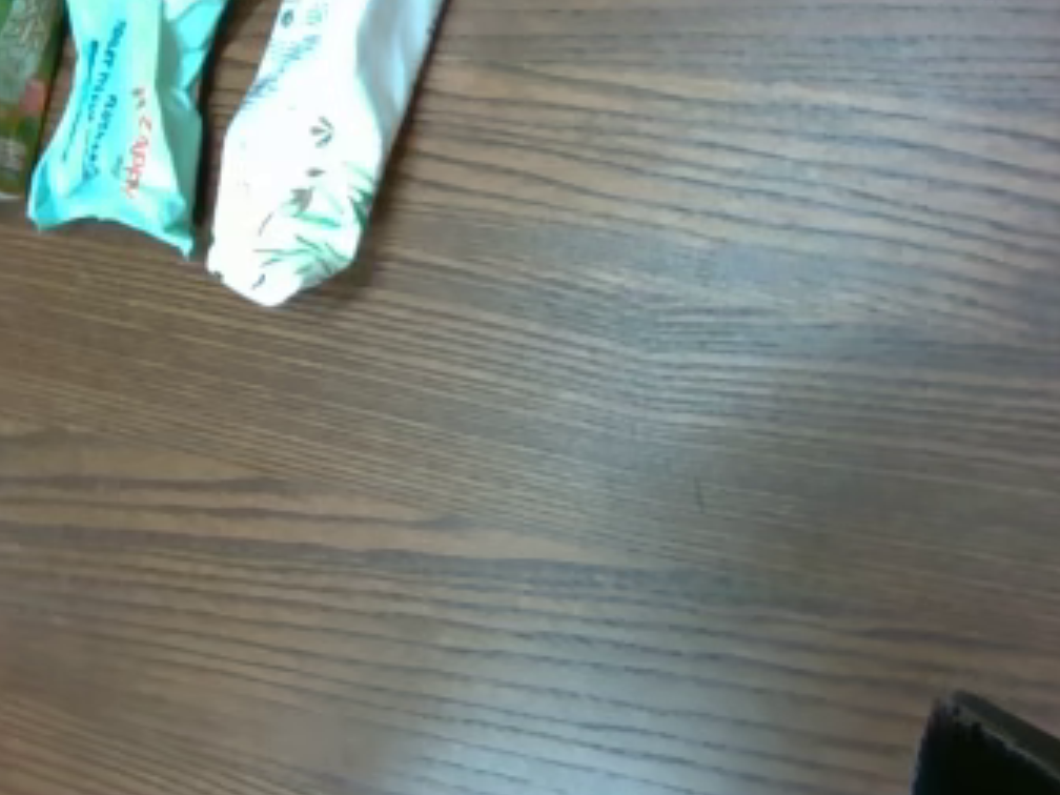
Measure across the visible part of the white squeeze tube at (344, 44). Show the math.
True size ≈ 5.0 cm
Opposite edges: (280, 22), (417, 70)
Size in pixels = √((417 - 280)² + (70 - 22)²) = 145 px
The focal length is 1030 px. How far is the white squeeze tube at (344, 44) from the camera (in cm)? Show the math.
Depth = focal length × true size / size in pixels = 1030 × 5.0 / 145 = 35.5 cm
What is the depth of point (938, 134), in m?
0.32
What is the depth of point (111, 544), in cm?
42.6
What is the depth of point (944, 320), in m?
0.32
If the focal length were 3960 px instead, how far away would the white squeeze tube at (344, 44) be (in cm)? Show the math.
Depth = focal length × true size / size in pixels = 3960 × 5.0 / 145 = 136.6 cm
